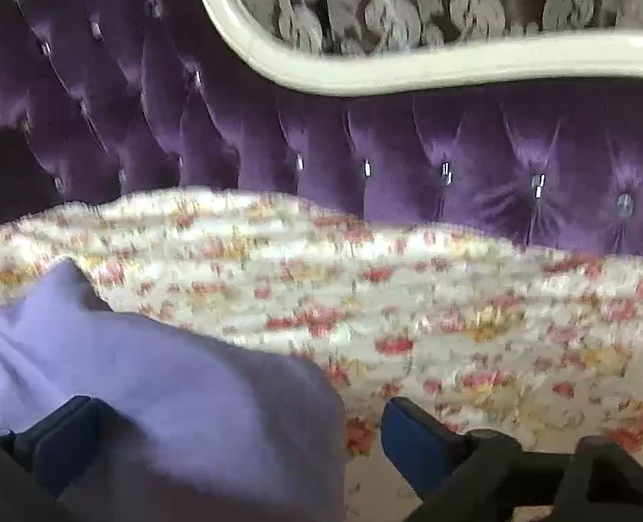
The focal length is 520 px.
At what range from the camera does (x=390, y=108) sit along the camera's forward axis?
53.5cm

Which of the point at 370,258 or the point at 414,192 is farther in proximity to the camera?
the point at 414,192

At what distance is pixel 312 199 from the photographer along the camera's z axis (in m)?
0.609

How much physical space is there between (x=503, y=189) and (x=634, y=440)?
0.288 m

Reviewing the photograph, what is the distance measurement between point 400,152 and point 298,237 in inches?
5.50

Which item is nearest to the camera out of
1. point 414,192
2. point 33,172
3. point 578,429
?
point 578,429

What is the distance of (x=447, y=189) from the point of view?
502mm

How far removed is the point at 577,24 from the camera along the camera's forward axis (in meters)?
0.443

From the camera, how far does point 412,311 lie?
36.3 centimetres

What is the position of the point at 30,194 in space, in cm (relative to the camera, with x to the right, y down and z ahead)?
(-43.3, -10.7, 69.7)

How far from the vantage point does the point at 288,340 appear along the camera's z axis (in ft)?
1.121

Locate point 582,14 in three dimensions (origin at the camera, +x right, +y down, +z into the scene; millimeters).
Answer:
(270, -247, 437)

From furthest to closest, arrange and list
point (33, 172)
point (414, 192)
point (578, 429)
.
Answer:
point (33, 172) → point (414, 192) → point (578, 429)

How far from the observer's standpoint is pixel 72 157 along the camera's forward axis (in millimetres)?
716

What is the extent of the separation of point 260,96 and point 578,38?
0.381 m

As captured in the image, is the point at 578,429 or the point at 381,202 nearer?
the point at 578,429

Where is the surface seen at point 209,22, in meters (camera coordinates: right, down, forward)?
(-0.141, -0.323, 0.639)

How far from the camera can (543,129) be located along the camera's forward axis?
431 mm

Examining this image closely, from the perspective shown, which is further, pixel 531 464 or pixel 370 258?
pixel 370 258

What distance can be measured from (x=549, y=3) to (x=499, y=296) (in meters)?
0.298

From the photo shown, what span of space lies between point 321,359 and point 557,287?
0.195 metres

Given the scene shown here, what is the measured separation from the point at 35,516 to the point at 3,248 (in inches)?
21.98

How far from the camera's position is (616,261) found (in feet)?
1.289
